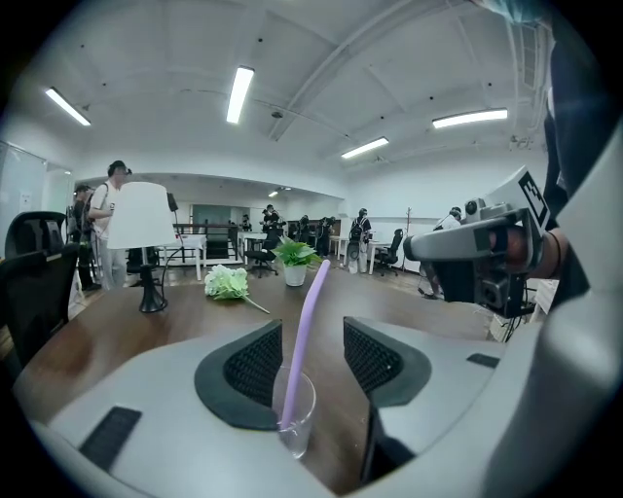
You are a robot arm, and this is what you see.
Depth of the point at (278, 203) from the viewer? Approx. 4.90 m.
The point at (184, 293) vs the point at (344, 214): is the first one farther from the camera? No.
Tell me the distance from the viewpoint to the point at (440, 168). Approx. 2.57 m.
